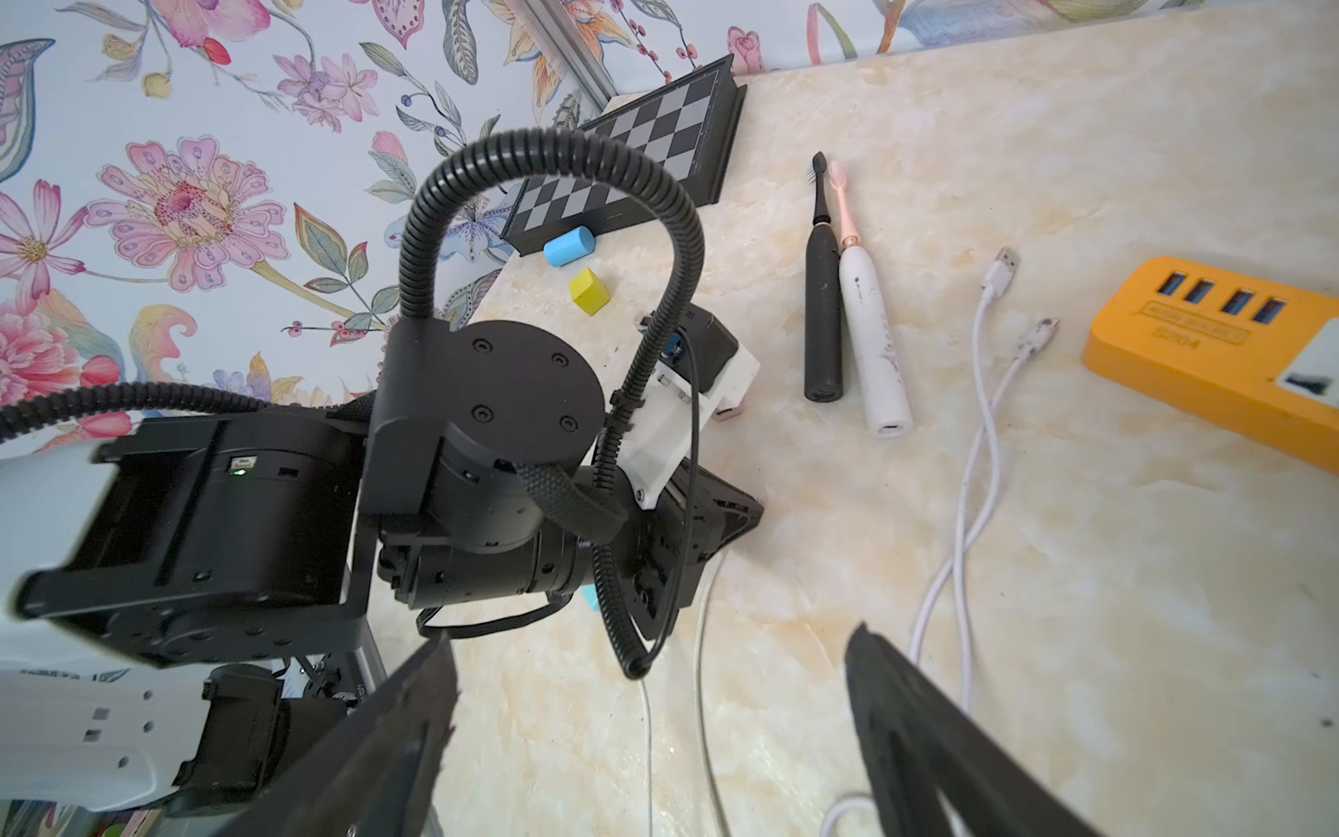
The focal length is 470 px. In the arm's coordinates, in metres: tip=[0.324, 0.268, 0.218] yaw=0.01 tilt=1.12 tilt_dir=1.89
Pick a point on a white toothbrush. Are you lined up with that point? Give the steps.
White toothbrush: pixel (890, 423)
Spot straight below the gripper: (868, 705)
Error right in the picture ≈ 0.046 m
Error up in the picture ≈ 0.130 m
Picture right, in the arm's axes = (cos(yaw), sin(yaw)) = (cos(0.01), sin(0.01)) = (1.000, 0.010)
Picture up, in the arm's axes = (-sin(yaw), cos(yaw)) = (-0.010, 1.000)
Move = error right × picture right + error up × picture up = 0.046 × (1.000, 0.010) + 0.130 × (-0.010, 1.000) = (0.045, 0.130) m
Goal = tip + move = (0.324, 0.268) + (0.045, 0.130) = (0.369, 0.398) m
Distance to move = √(0.045² + 0.130²) = 0.138 m
Lined up (within 0.02 m)? 0.138 ≥ 0.02, so no
